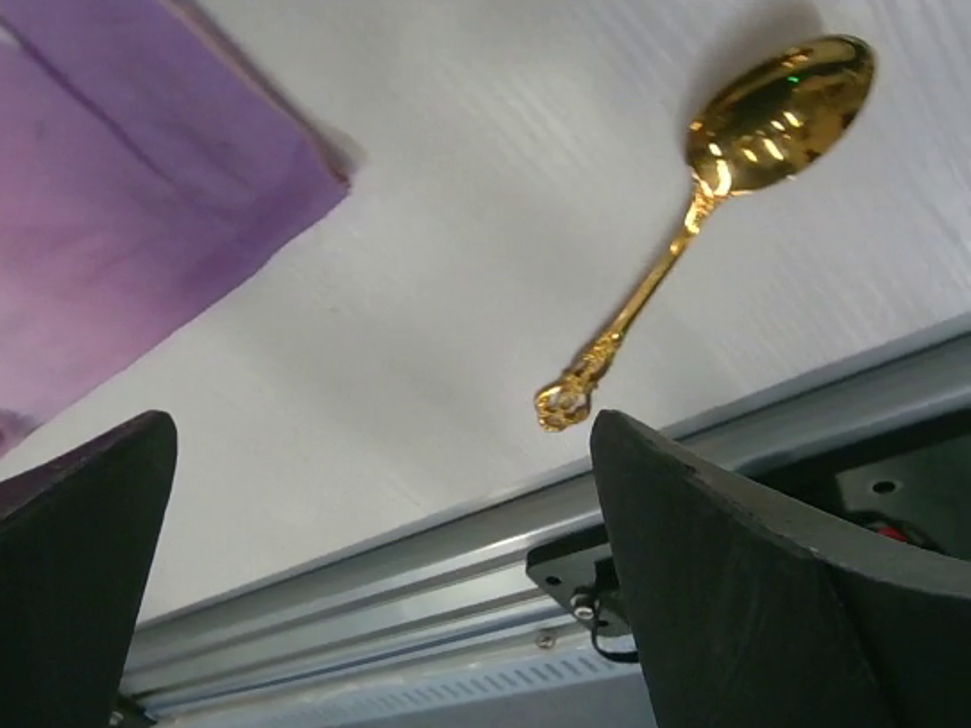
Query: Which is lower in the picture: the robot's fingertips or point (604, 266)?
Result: the robot's fingertips
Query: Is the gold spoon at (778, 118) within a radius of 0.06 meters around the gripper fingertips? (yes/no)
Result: no
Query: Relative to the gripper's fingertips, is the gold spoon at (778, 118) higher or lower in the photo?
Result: higher
